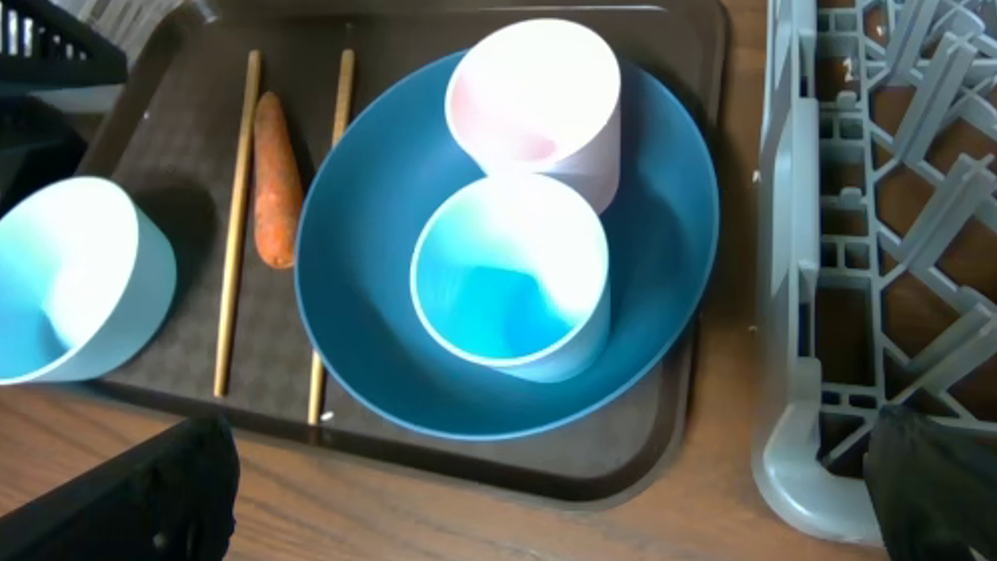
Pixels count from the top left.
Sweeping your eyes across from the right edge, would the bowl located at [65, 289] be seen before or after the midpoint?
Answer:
After.
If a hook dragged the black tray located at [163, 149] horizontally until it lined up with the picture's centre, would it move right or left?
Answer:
Right.
